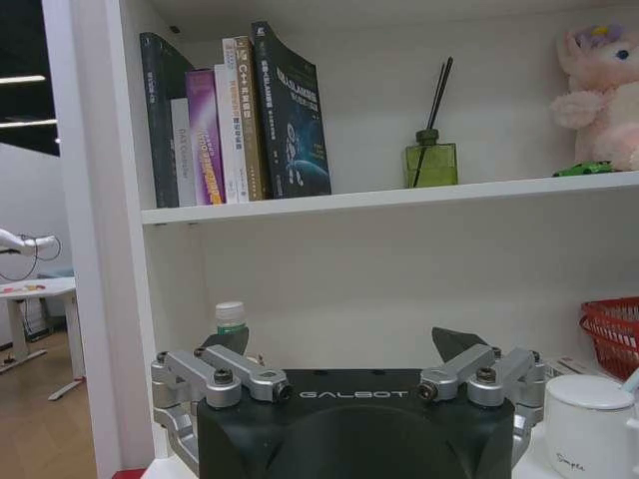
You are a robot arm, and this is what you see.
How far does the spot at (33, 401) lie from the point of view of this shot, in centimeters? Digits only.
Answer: 265.2
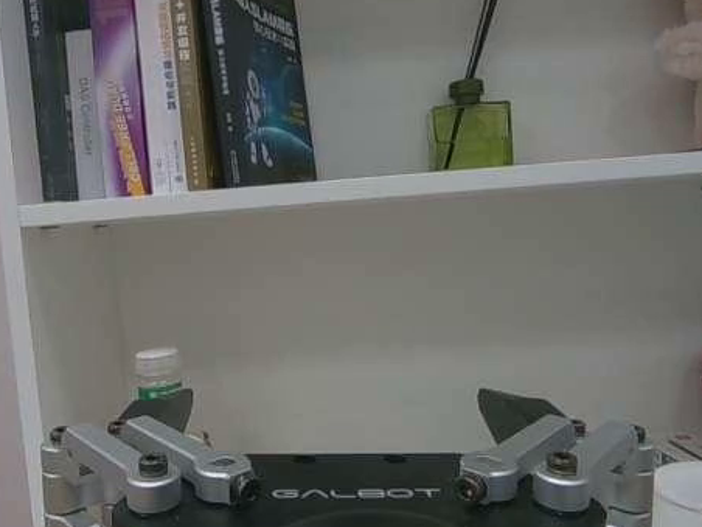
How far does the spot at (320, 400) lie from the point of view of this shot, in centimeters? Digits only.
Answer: 76.8
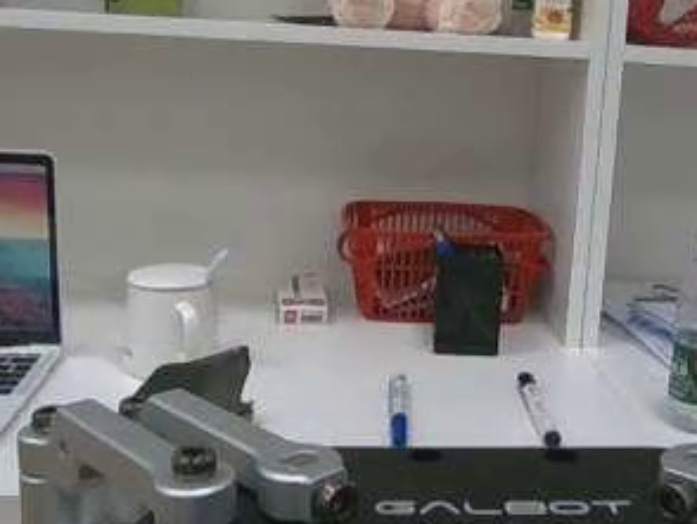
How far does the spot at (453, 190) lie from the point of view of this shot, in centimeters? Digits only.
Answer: 124.3
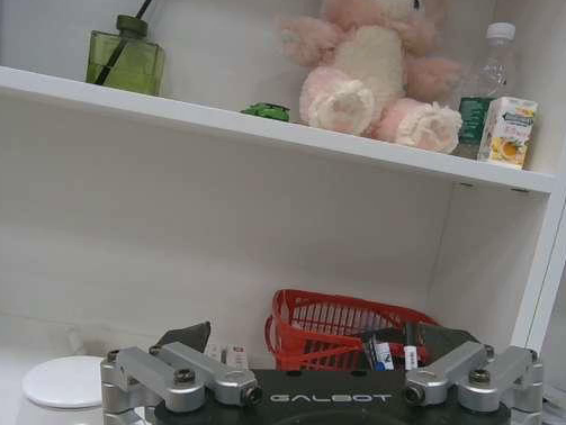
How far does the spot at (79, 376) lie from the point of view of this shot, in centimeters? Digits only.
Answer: 36.8
